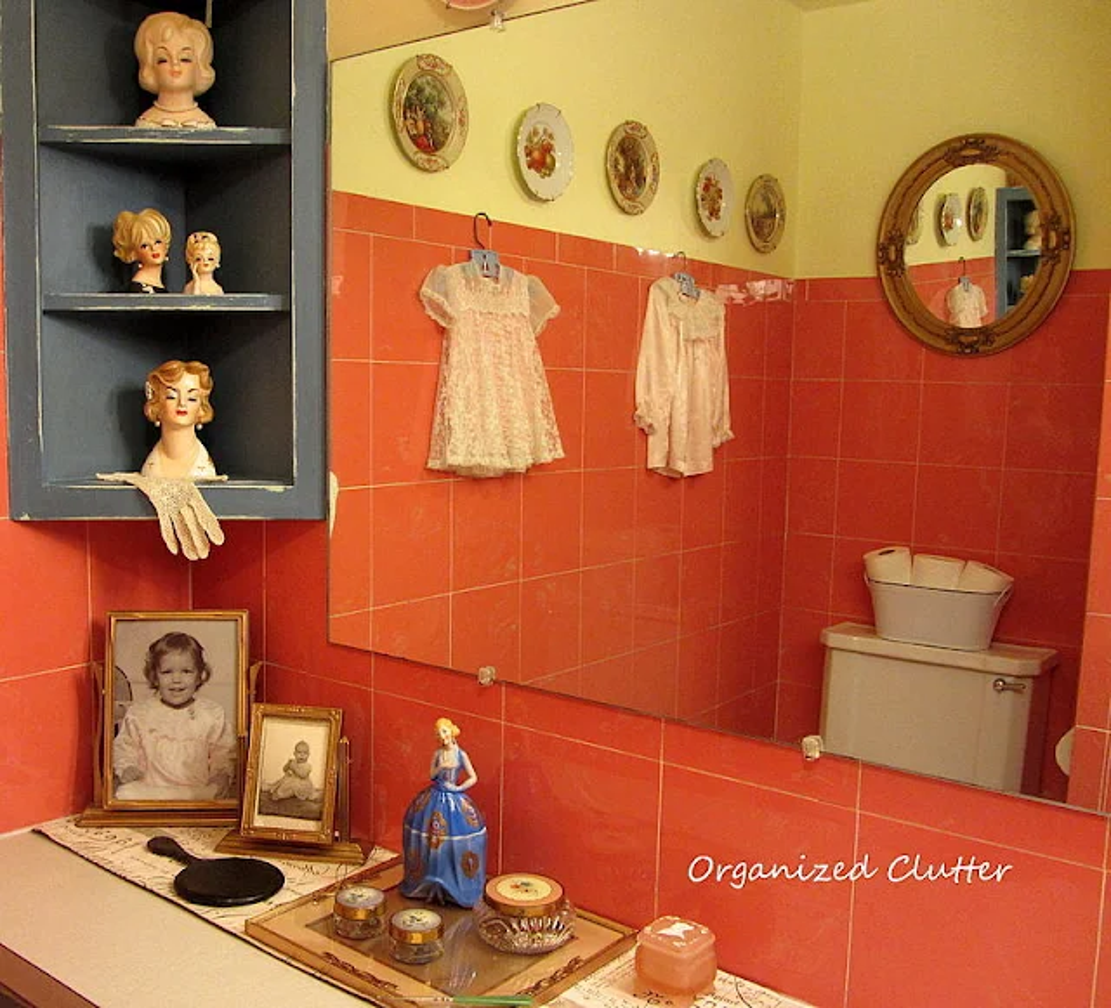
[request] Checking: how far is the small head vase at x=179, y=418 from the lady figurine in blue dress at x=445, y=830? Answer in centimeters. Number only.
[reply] 59.3
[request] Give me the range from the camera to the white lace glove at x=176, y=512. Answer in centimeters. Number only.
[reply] 223.8
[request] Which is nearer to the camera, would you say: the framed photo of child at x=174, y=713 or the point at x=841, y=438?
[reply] point at x=841, y=438
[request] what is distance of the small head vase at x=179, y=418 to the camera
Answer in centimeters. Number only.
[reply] 225.1
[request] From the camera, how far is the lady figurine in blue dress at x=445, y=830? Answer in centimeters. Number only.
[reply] 204.6
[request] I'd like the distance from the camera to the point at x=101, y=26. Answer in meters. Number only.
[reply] 2.281
